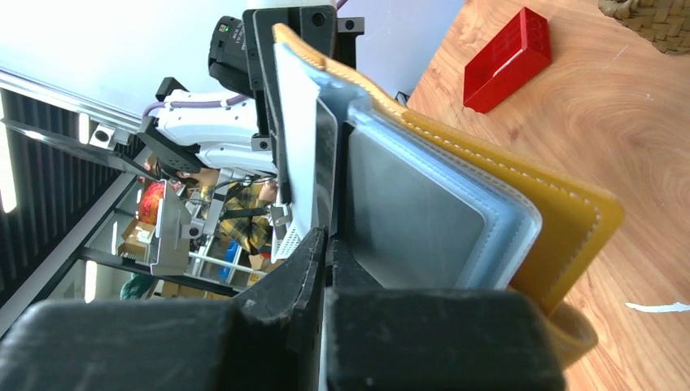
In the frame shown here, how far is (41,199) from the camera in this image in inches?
132.97

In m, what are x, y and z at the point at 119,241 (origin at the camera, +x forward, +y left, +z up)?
(4.182, 2.685, -0.579)

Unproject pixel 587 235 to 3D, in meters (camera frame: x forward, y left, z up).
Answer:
(0.070, -0.050, -0.008)

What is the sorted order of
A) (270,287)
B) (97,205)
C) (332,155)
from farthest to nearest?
(97,205) > (332,155) > (270,287)

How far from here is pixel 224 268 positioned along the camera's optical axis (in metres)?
4.247

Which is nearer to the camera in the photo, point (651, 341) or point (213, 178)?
point (651, 341)

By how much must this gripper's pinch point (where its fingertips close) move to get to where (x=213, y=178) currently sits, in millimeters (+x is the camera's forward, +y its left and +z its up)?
(729, 316, 55)

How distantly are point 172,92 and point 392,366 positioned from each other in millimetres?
523

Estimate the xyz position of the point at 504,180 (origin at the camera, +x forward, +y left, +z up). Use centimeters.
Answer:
(8.1, -3.8, 0.3)

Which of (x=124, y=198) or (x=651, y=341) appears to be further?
(x=124, y=198)

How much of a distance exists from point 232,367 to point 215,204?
90.9cm

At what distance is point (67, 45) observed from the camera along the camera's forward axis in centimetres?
69.1

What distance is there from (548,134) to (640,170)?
0.319 feet

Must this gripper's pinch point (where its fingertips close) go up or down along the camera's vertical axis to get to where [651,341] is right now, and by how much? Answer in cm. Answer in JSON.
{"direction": "down", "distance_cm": 6.5}

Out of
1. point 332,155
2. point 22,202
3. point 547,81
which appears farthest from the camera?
point 22,202

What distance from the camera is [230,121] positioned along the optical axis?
1.370ft

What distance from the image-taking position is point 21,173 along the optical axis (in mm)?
3061

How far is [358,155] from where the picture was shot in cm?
11.4

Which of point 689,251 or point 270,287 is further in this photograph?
point 689,251

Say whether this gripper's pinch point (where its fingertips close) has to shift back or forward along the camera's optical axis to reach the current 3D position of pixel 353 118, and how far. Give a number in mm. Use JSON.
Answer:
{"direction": "back", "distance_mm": 36}

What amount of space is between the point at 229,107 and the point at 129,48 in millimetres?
438

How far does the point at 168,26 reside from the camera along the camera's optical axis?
666mm

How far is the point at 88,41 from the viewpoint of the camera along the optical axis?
27.01 inches

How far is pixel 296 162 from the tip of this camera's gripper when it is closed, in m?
0.038

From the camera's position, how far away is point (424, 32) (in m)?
0.673

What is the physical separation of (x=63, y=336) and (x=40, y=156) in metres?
4.253

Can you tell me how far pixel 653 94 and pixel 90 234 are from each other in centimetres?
492.3
